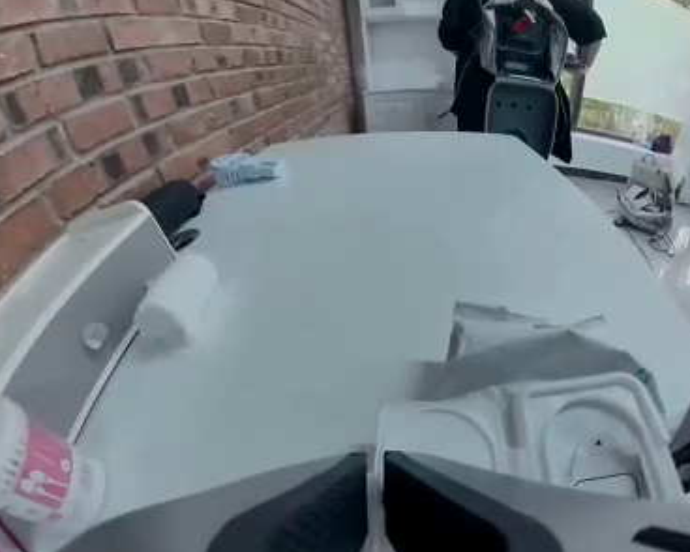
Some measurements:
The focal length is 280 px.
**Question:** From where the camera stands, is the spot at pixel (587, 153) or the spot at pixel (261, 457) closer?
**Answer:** spot at pixel (261, 457)

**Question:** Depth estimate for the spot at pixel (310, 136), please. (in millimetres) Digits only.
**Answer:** 1142

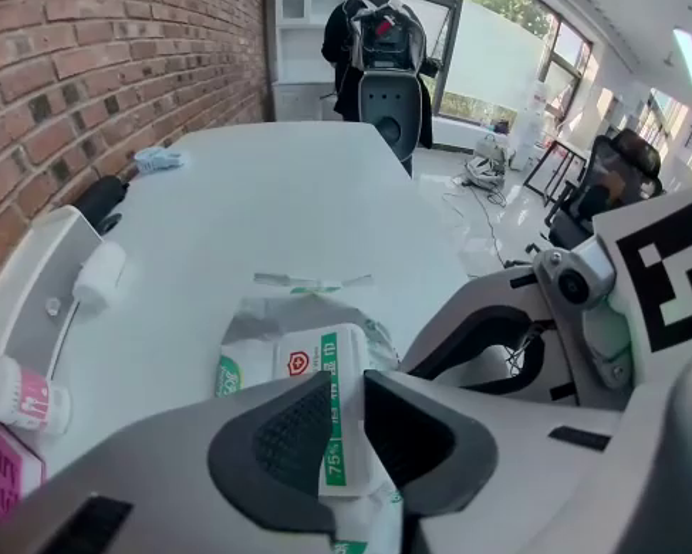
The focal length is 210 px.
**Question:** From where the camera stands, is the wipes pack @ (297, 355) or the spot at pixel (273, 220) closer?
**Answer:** wipes pack @ (297, 355)

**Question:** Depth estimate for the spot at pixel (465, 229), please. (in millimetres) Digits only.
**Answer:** 1568

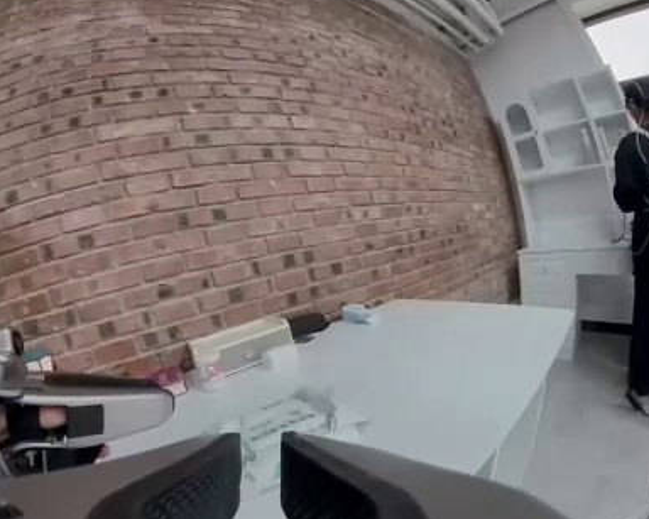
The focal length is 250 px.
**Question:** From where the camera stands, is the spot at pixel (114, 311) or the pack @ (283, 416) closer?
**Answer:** pack @ (283, 416)

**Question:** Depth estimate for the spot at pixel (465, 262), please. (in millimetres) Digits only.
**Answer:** 1474

